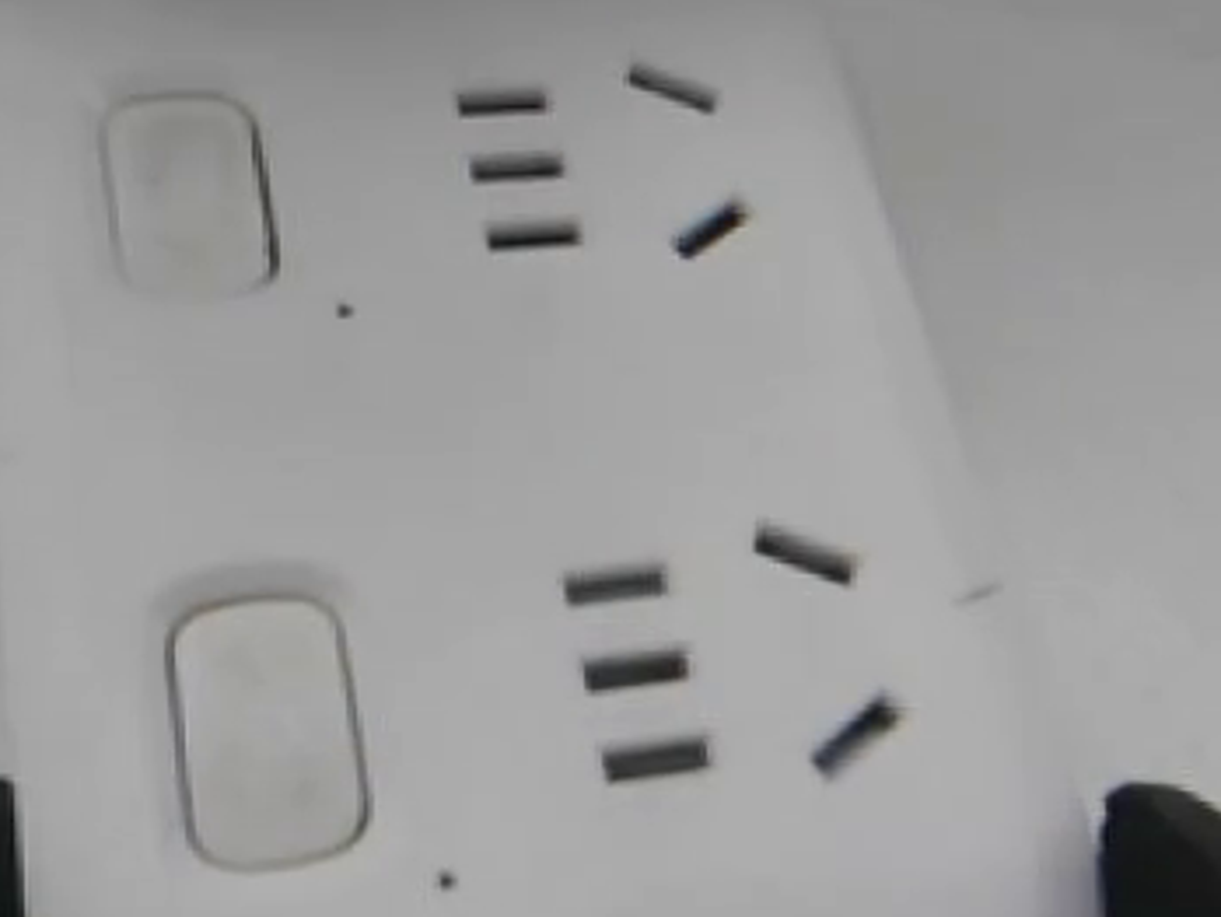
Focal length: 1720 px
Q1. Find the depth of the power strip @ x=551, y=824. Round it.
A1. 11 cm

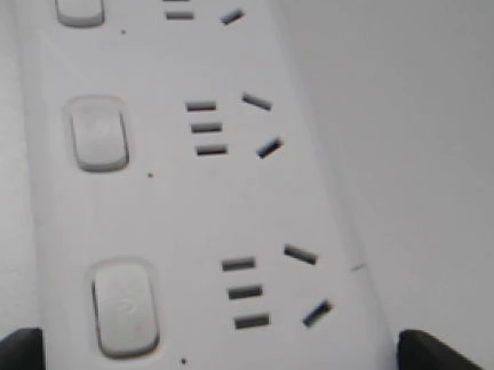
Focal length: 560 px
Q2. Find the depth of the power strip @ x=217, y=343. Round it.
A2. 11 cm

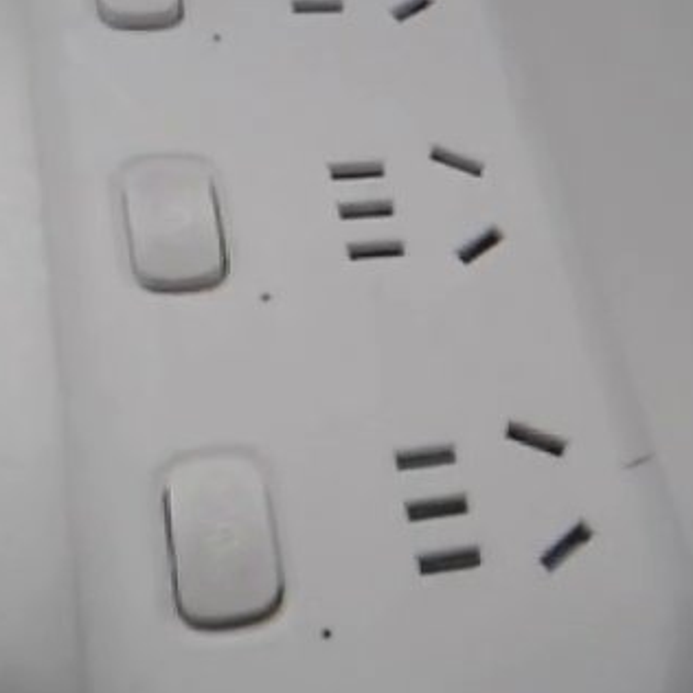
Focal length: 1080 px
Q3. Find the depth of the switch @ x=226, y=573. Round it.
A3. 12 cm

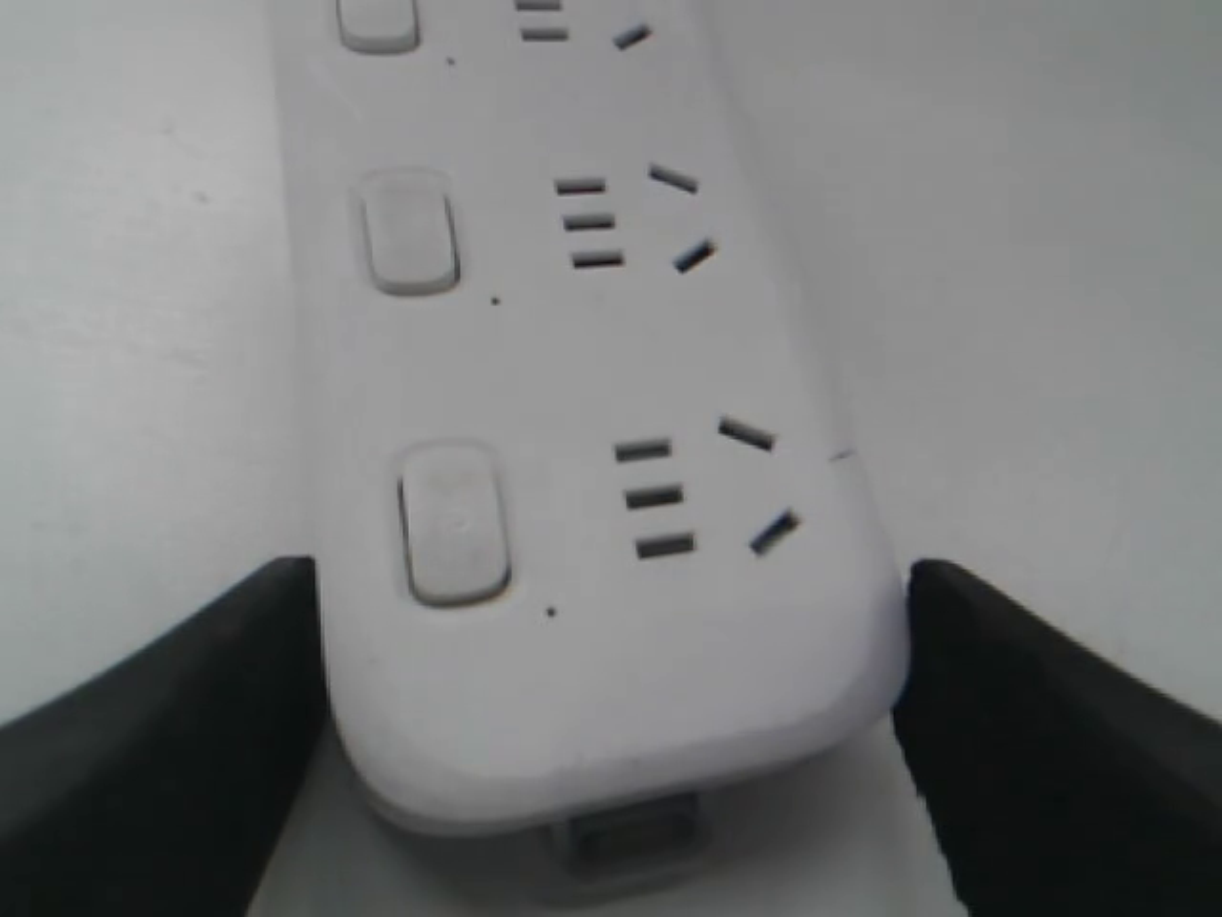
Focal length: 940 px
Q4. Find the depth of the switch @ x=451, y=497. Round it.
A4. 11 cm

